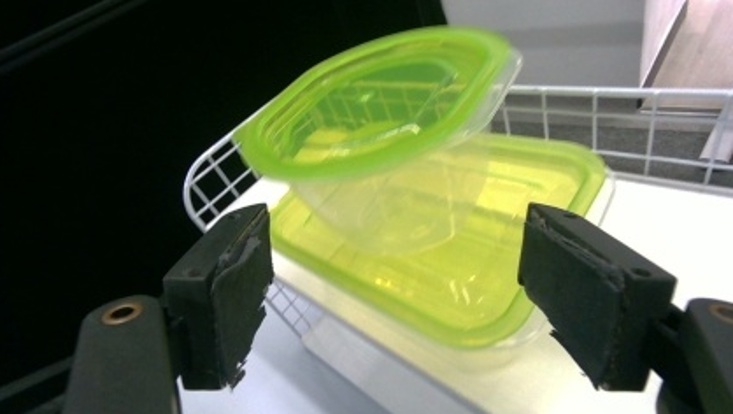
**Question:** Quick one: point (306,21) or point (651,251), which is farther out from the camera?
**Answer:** point (306,21)

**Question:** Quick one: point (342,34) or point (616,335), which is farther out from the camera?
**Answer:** point (342,34)

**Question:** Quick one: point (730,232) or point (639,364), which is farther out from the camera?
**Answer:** point (730,232)

